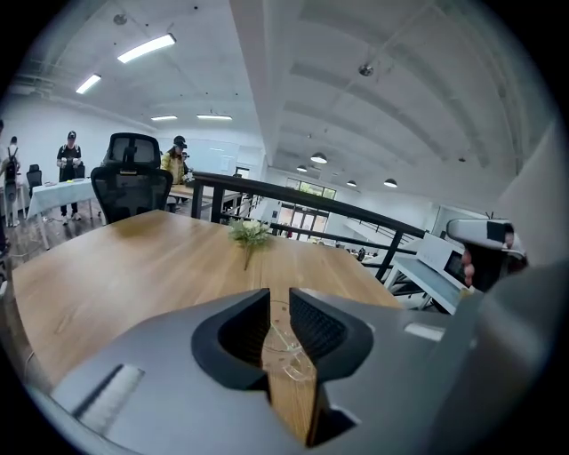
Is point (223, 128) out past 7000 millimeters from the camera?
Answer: no
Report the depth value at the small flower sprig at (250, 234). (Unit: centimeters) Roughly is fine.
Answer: Depth: 56 centimeters.
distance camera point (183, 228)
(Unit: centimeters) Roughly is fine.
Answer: It's 54 centimeters away.
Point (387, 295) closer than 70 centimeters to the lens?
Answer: yes
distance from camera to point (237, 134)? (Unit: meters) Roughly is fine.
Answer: 4.36 meters from the camera.
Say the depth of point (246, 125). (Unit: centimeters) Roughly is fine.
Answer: 412 centimeters, roughly.
